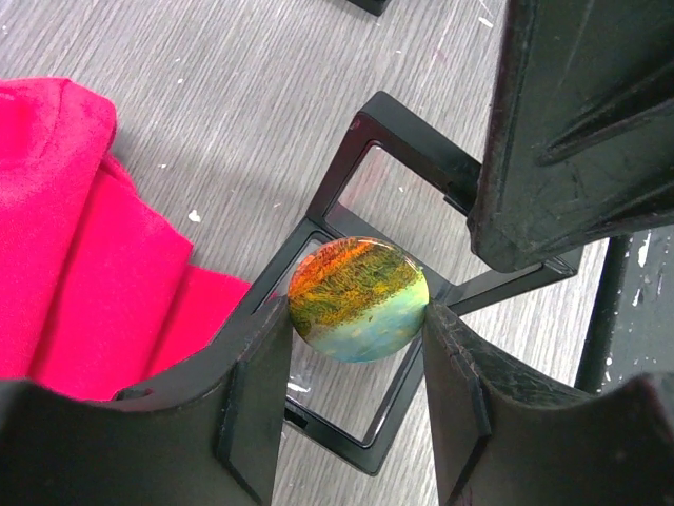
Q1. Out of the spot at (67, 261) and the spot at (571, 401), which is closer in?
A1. The spot at (571, 401)

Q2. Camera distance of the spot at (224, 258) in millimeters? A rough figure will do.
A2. 207 millimetres

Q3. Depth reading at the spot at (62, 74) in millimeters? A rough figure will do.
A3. 223 millimetres

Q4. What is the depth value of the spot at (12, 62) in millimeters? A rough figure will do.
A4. 223 millimetres

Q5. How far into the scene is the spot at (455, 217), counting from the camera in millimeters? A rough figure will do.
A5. 218 millimetres

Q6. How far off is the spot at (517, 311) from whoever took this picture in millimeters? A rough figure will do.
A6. 209 millimetres

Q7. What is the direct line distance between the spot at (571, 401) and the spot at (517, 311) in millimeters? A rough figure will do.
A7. 153 millimetres

